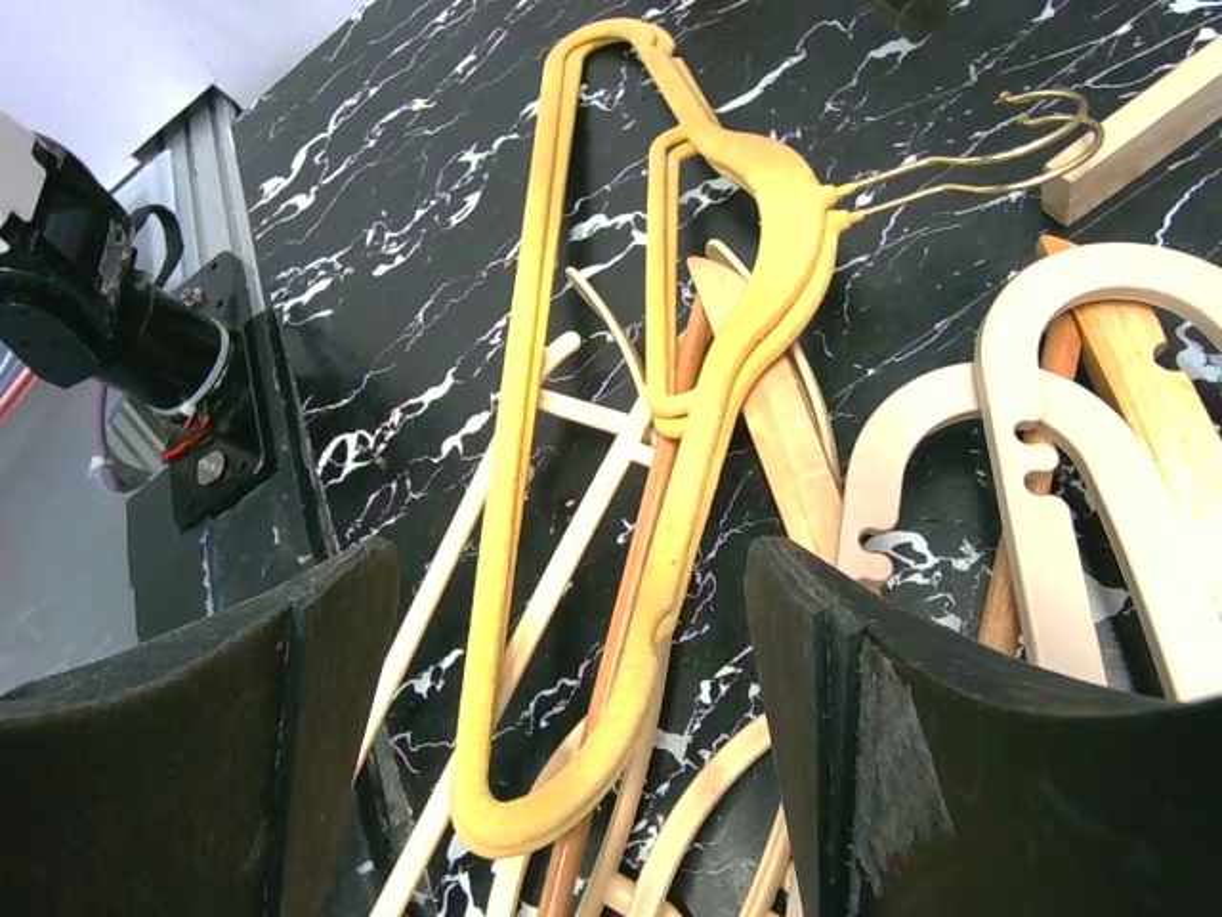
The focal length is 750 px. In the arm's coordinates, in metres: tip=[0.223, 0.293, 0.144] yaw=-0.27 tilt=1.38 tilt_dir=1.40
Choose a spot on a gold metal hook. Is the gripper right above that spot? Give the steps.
Gold metal hook: at (1079, 119)
Going straight down, the gripper lands at: (749, 673)
Offset right in the image ≈ 0.146 m
Offset up in the image ≈ 0.184 m
Image right, in the arm's axes = (cos(yaw), sin(yaw)) = (cos(-0.27), sin(-0.27)) = (0.964, -0.267)
Image up, in the arm's axes = (-sin(yaw), cos(yaw)) = (0.267, 0.964)
Move = offset right × image right + offset up × image up = 0.146 × (0.964, -0.267) + 0.184 × (0.267, 0.964) = (0.190, 0.138) m
Goal = tip + move = (0.223, 0.293) + (0.190, 0.138) = (0.413, 0.431) m
Length of the move = √(0.190² + 0.138²) = 0.235 m
Lined up (within 0.02 m)? 0.235 ≥ 0.02, so no
